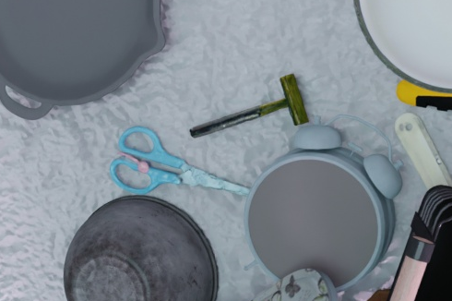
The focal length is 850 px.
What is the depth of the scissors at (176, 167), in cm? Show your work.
Opposite edges: (129, 128), (242, 195)
True size across the view ≈ 11.6 cm
Size in the image = √((242 − 129)² + (195 − 128)²) = 131 px
Distance = focal length × true size ÷ size in the image = 850 × 11.6 ÷ 131 = 75.3 cm
